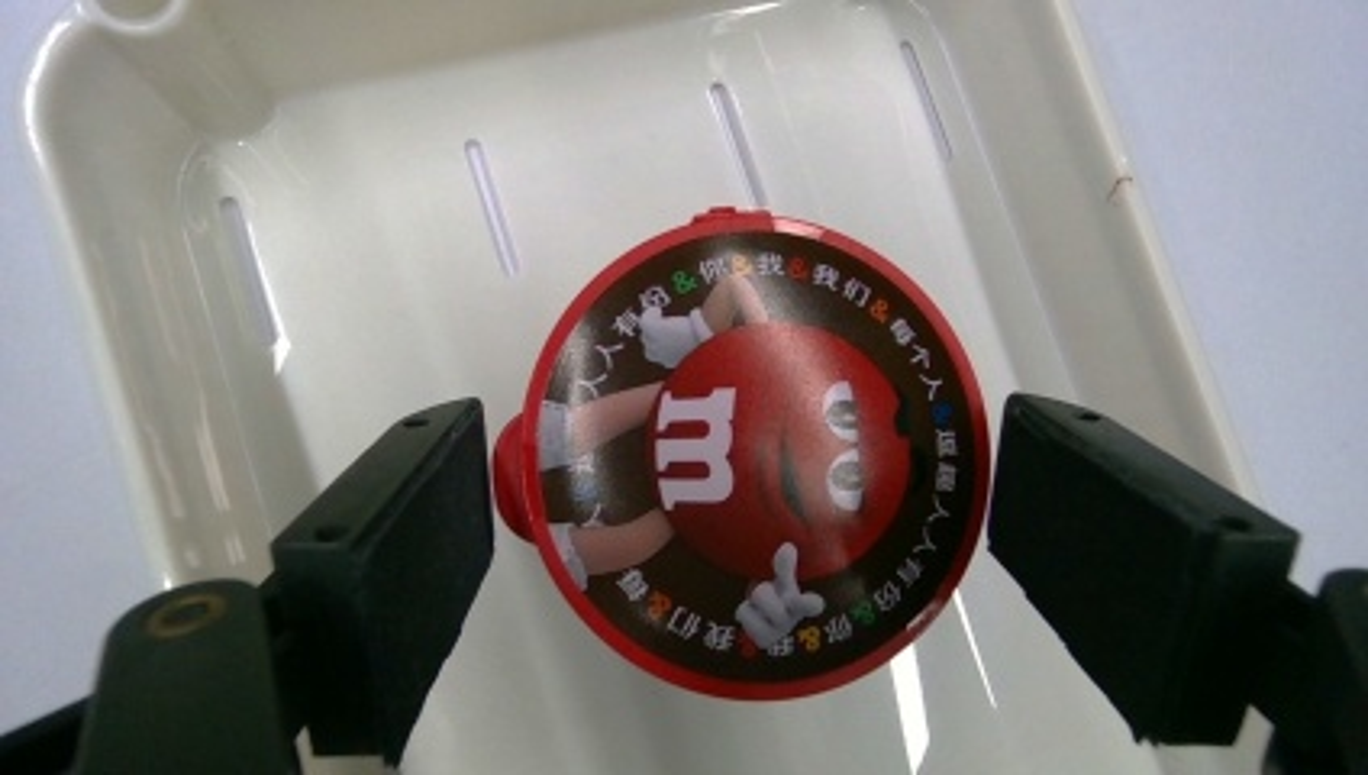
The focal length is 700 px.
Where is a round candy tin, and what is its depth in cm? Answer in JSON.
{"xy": [743, 447], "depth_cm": 7.9}
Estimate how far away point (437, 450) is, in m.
0.082
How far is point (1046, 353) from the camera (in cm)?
18.9
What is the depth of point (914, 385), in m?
0.083
